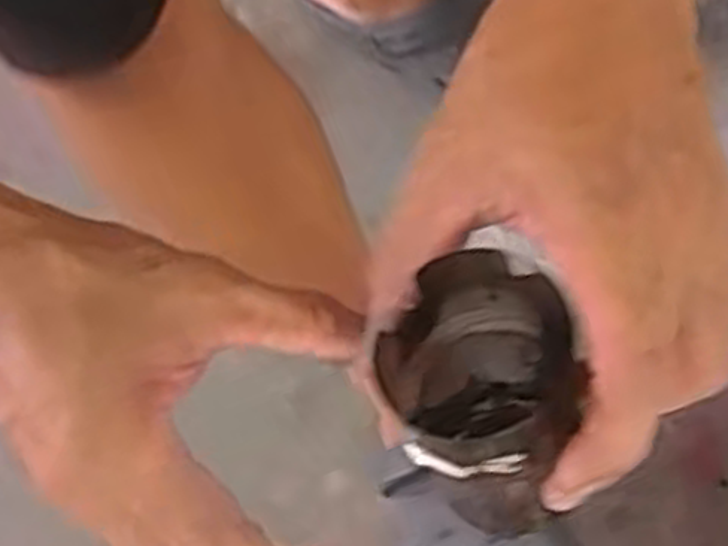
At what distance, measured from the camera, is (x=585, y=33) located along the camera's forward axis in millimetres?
298

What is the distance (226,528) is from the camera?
349mm

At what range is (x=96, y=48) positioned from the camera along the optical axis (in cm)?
46.0

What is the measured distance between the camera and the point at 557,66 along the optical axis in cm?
29.7

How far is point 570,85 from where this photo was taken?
29.5cm

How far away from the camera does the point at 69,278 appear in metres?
0.37

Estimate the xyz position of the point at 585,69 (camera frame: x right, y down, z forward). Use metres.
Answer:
(0.059, -0.054, 0.295)

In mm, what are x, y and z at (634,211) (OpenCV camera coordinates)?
(71, -17, 286)

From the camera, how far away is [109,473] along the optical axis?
0.35m

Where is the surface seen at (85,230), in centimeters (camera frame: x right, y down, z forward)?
(-8.4, -1.2, 39.4)

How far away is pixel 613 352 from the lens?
280 millimetres

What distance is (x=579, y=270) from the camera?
0.939ft
